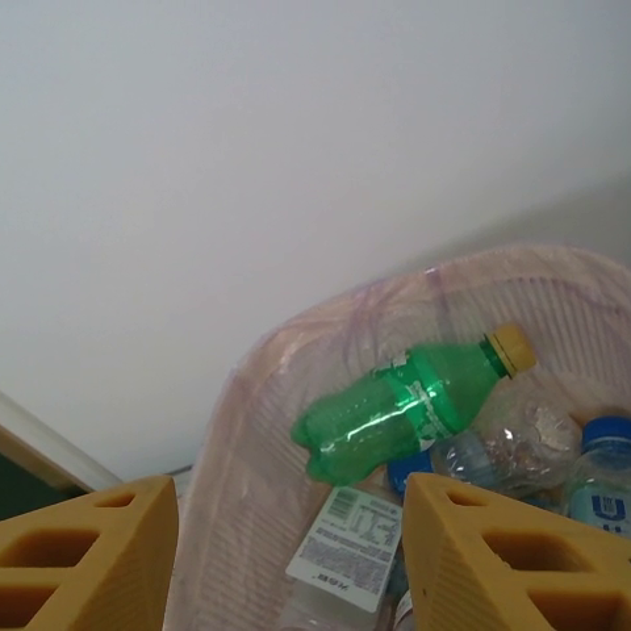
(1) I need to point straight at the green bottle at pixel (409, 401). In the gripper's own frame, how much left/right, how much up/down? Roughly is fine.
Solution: Move the gripper 0.07 metres right and 0.12 metres down.
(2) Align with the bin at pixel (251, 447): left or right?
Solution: For the bin at pixel (251, 447), it's left.
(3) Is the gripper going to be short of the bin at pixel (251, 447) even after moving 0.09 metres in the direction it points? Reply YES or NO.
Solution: YES.
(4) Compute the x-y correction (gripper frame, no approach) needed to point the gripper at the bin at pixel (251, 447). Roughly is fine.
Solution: In the tool frame, pointing the fingers straight at the bin at pixel (251, 447) calls for a shift of 0.03 metres left and 0.15 metres down.
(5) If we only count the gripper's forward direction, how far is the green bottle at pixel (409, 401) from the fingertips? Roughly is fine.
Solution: Still 0.19 metres.
